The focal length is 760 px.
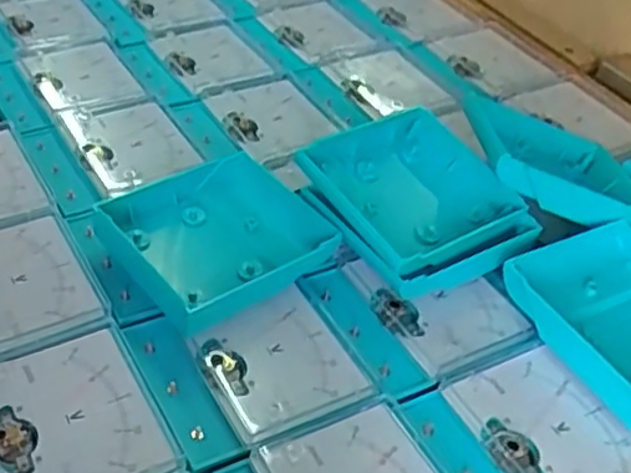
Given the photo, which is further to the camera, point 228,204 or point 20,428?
point 228,204

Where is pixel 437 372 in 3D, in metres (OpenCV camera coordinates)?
(0.066, 0.076, 0.433)

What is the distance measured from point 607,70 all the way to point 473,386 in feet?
1.26

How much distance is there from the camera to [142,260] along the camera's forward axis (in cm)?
44.1

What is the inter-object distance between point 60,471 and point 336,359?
16.0cm

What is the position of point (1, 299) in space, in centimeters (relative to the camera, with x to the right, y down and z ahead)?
(-18.0, 3.6, 41.7)

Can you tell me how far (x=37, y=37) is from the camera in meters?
0.63

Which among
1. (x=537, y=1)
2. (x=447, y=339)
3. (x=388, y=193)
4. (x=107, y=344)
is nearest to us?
(x=107, y=344)

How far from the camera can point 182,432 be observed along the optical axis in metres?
0.38

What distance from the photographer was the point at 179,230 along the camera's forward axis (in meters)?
0.47

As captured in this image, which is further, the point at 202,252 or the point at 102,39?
the point at 102,39

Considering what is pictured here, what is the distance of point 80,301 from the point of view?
0.42m

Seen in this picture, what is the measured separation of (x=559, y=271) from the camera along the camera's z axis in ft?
1.56

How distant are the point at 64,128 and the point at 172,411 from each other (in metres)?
0.26

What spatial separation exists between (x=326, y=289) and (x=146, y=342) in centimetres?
11.9

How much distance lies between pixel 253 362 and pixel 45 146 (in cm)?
24.3

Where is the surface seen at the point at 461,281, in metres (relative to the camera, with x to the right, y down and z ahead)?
(0.086, 0.027, 0.471)

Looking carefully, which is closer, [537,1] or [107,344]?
[107,344]

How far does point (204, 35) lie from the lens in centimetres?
67.5

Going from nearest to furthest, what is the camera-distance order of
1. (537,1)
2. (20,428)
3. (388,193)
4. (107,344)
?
(20,428), (107,344), (388,193), (537,1)

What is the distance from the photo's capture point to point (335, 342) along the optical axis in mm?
436

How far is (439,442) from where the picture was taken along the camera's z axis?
0.40 m

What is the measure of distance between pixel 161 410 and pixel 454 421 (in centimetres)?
15.5
